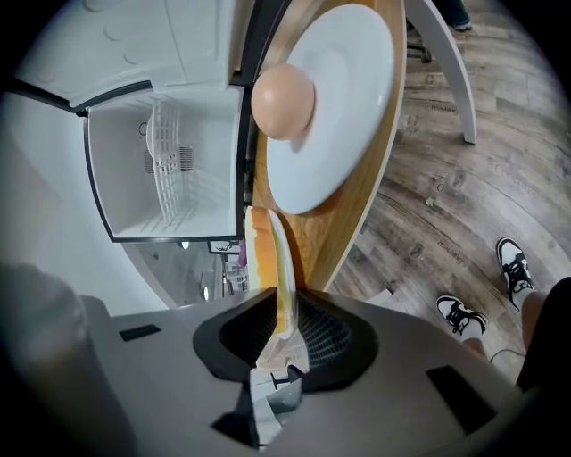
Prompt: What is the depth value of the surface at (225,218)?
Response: 44.0 centimeters

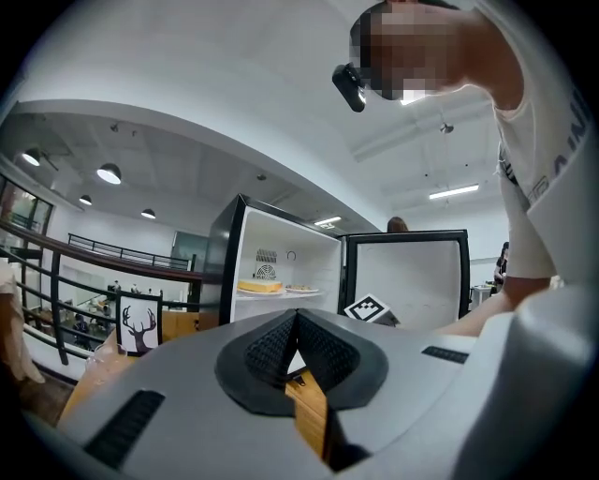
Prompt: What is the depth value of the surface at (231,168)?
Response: 258.3 centimeters

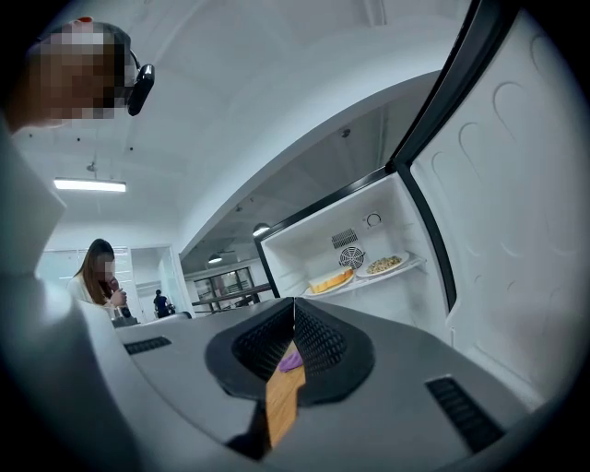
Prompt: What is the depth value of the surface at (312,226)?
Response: 38.5 centimeters

